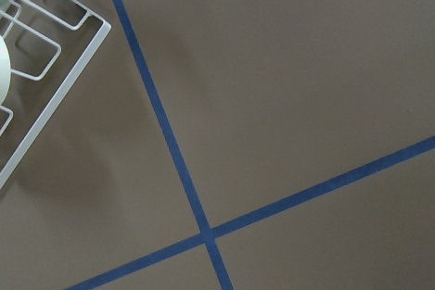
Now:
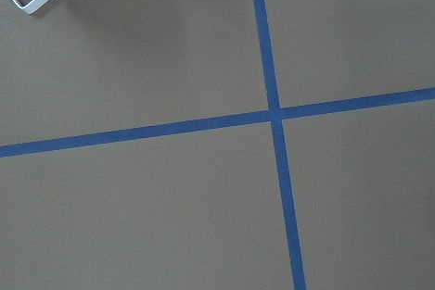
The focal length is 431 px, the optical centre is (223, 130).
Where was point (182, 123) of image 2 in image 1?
[129, 265]
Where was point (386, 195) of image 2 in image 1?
out of view
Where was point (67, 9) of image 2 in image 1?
[19, 187]
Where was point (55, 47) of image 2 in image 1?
[15, 223]
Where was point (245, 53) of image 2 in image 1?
[168, 185]
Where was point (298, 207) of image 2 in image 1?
out of view
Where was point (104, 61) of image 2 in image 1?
[55, 225]
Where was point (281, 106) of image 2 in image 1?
[211, 226]
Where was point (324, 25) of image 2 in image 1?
[230, 141]
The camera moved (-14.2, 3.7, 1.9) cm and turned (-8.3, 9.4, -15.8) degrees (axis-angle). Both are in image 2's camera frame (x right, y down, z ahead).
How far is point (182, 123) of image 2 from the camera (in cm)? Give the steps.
In image 1: (129, 265)
Lens distortion: small
Without the rotation = (129, 265) rotated by (8.3, -9.4, 15.8) degrees = (30, 164)
Parallax in x = 30 - 182 = -152 px
Pixels from centre = 30 - 223 = -193 px
Depth = (focal length × move right - pixels from centre × move ahead) / parallax = (431 × (-14.2) - (-193) × 1.9) / (-152) = (-6120.2 - (-366.7)) / (-152) = -5753.5 / (-152) = 37.9 cm
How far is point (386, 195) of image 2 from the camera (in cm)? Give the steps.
In image 1: out of view, so can't triangulate
Depth by eye ≈ 36.7 cm
